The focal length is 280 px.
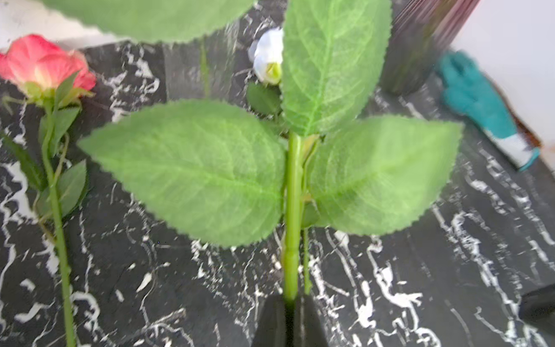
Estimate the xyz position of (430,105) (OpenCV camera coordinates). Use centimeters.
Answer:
(25.4, -10.6, 45.1)

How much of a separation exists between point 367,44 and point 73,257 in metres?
0.294

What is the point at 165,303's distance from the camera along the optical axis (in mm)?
265

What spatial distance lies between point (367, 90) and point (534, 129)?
0.627 meters

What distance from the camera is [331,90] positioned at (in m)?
0.078

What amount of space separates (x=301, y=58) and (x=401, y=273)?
316mm

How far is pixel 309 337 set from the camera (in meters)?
0.078

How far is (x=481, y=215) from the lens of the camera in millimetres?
385

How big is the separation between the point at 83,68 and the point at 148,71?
0.072 m

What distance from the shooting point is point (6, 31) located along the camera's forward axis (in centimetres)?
31.9

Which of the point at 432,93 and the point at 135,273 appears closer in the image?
the point at 135,273

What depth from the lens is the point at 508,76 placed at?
52.3 centimetres

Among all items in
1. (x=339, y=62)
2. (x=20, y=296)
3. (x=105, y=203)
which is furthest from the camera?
(x=105, y=203)

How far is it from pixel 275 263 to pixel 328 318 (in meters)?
0.072

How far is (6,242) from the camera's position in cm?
25.7

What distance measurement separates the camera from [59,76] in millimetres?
283

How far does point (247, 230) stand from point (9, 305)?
0.865ft

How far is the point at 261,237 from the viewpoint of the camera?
0.091 m

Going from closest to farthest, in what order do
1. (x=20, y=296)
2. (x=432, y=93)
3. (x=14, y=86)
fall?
1. (x=20, y=296)
2. (x=14, y=86)
3. (x=432, y=93)

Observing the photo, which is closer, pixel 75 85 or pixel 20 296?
pixel 20 296

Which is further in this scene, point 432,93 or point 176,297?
point 432,93

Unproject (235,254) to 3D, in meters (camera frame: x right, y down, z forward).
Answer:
(-0.041, 0.074, 0.293)

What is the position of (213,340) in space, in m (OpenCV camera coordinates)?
(-0.054, 0.134, 0.262)
